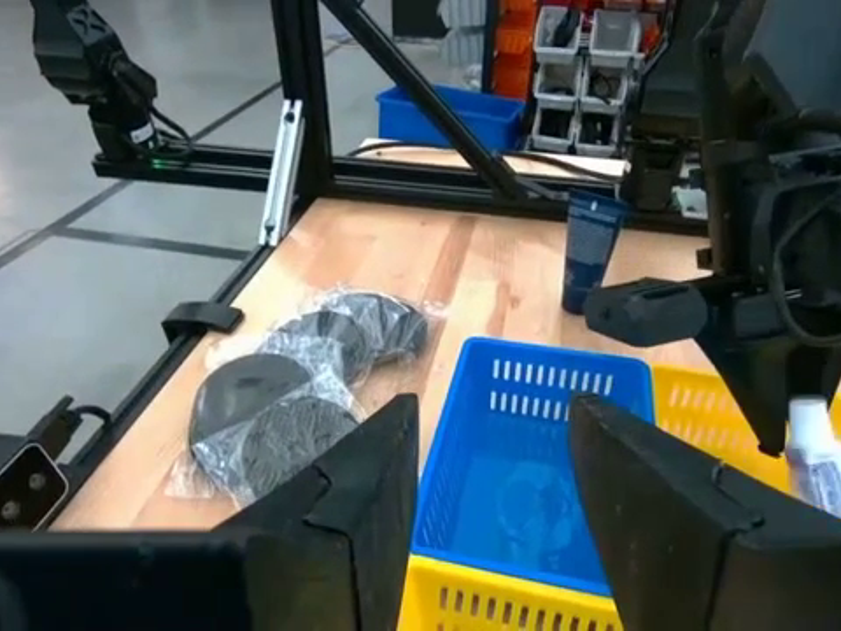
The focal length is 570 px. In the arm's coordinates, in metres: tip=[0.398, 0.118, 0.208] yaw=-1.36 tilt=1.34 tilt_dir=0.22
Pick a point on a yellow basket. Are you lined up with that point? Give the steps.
Yellow basket: at (459, 598)
Going straight down, the gripper lands: below the image
Gap right in the image ≈ -0.004 m
Gap up in the image ≈ 0.055 m
Image right, in the arm's axes = (cos(yaw), sin(yaw)) = (cos(-1.36), sin(-1.36)) = (0.209, -0.978)
Image up, in the arm's axes = (-sin(yaw), cos(yaw)) = (0.978, 0.209)
Move = gap right · image right + gap up · image up = -0.004 · (0.209, -0.978) + 0.055 · (0.978, 0.209) = (0.053, 0.015) m
New position = tip + move = (0.398, 0.118) + (0.053, 0.015) = (0.451, 0.133) m
Length of the move = √(0.053² + 0.015²) = 0.055 m
Lined up (within 0.02 m)? 0.055 ≥ 0.02, so no
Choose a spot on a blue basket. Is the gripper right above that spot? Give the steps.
Blue basket: at (498, 519)
Going straight down, the gripper lands: below the image
Gap right in the image ≈ 0.021 m
Gap up in the image ≈ 0.123 m
Image right, in the arm's axes = (cos(yaw), sin(yaw)) = (cos(-1.36), sin(-1.36)) = (0.209, -0.978)
Image up, in the arm's axes = (-sin(yaw), cos(yaw)) = (0.978, 0.209)
Move = gap right · image right + gap up · image up = 0.021 · (0.209, -0.978) + 0.123 · (0.978, 0.209) = (0.125, 0.005) m
New position = tip + move = (0.398, 0.118) + (0.125, 0.005) = (0.523, 0.123) m
Length of the move = √(0.125² + 0.005²) = 0.125 m
Lined up (within 0.02 m)? 0.125 ≥ 0.02, so no
